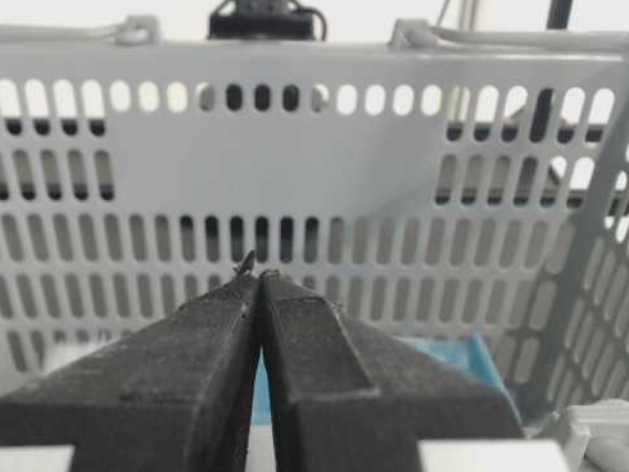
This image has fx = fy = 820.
In this image, the depth of pixel x=336, y=5 is roughly 1.057 m.
The camera depth at pixel x=363, y=17 is 1.066 m.
Pixel x=50, y=18 and pixel x=36, y=9 are 0.020 m apart.
The direct distance between pixel x=503, y=4 and pixel x=336, y=5 works out to 0.218 m.
Between pixel x=193, y=1 and pixel x=425, y=5, the distance is 0.298 m.
Measured from the camera, pixel x=503, y=4 is 1.080 m away.
The image puts pixel x=36, y=9 at a depth of 1.033 m.
